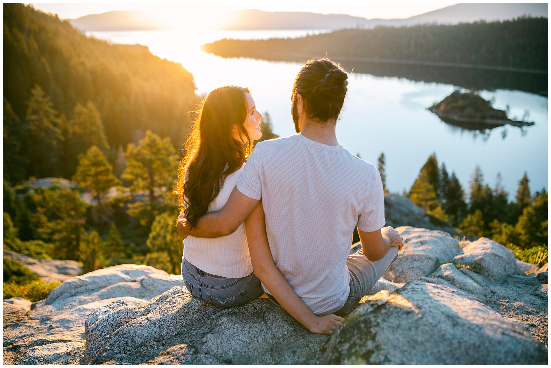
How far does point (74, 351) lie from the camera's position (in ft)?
11.0

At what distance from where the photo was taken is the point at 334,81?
7.03 ft

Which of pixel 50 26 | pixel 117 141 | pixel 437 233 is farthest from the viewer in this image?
pixel 50 26

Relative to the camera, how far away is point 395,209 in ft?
97.0

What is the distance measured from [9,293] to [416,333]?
7.81 m

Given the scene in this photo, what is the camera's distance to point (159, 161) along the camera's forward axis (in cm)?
2622

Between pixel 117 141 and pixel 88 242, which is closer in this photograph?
pixel 88 242

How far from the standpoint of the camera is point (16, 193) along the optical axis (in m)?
32.6

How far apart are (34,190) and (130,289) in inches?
1396

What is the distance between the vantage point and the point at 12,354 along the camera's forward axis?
11.6 ft

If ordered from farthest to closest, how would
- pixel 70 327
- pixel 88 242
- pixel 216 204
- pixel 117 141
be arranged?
pixel 117 141 → pixel 88 242 → pixel 70 327 → pixel 216 204

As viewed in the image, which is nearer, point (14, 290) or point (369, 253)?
point (369, 253)

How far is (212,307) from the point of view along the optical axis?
10.3 feet

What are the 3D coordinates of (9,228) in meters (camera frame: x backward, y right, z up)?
(-21.14, -17.70, -2.97)

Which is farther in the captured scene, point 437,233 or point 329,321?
point 437,233

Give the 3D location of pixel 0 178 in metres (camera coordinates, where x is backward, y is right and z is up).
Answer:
(-14.23, -12.33, 0.23)

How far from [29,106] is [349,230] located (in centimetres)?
5586

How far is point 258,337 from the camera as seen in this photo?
2.61 meters

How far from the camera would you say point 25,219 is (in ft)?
85.0

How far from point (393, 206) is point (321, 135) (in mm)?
29571

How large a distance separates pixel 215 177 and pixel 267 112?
51462 millimetres

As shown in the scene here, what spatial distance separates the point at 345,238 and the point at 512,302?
2.64 m

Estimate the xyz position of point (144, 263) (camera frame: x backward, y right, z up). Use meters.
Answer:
(-14.52, -5.98, -3.65)
